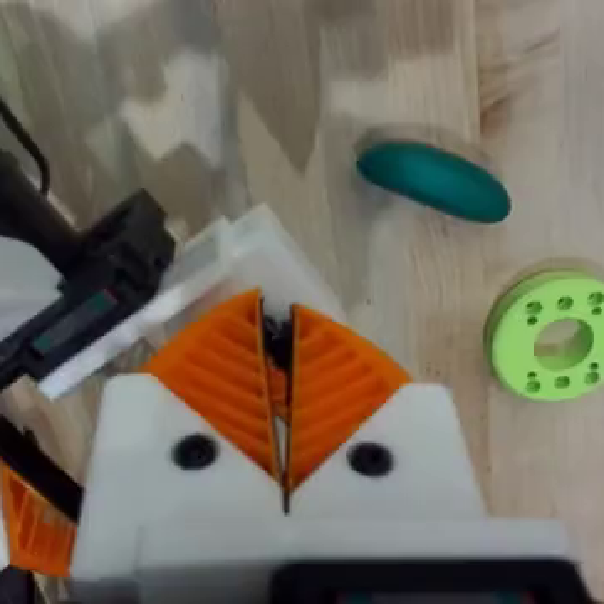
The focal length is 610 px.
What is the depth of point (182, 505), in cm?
12.5
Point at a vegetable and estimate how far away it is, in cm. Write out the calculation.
Pixel: (433, 178)
Edge pixels: (360, 148), (510, 206)
Size in pixels = sqrt((510 - 360)^2 + (206 - 148)^2) = 161 px
Actual size ≈ 9.0 cm
Distance = focal length * actual size / size in pixels = 610 * 9.0 / 161 = 34.1 cm
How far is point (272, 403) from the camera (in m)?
0.163
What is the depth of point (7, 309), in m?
0.164
